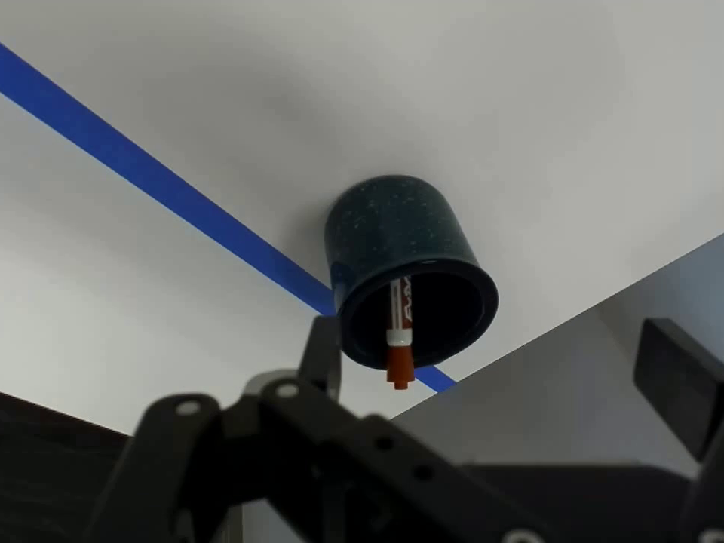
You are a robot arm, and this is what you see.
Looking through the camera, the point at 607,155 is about 15.2 inches away.
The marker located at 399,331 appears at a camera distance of 13.7 inches.
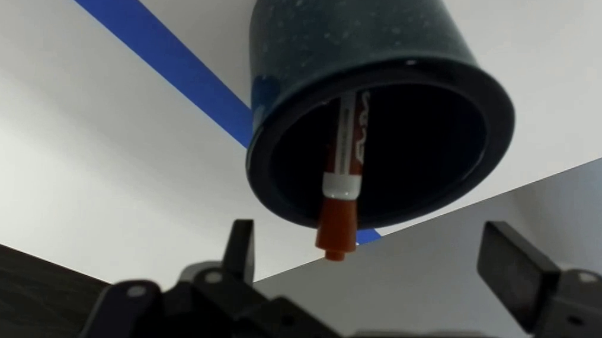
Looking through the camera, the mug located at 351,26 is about 6.0 inches away.
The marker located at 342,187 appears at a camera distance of 7.4 inches.
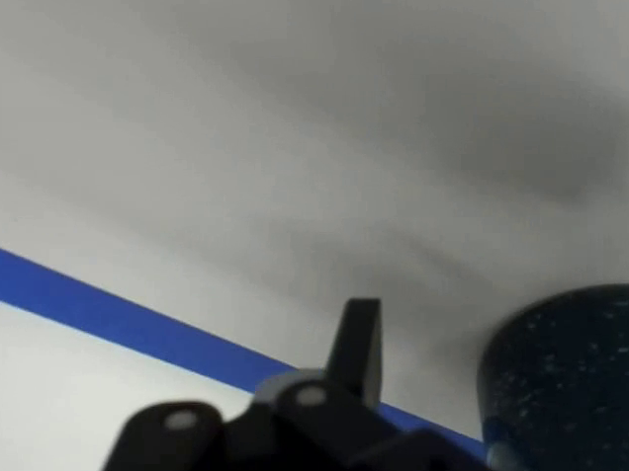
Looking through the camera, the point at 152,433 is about 4.3 inches away.
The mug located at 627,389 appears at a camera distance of 8.2 inches.
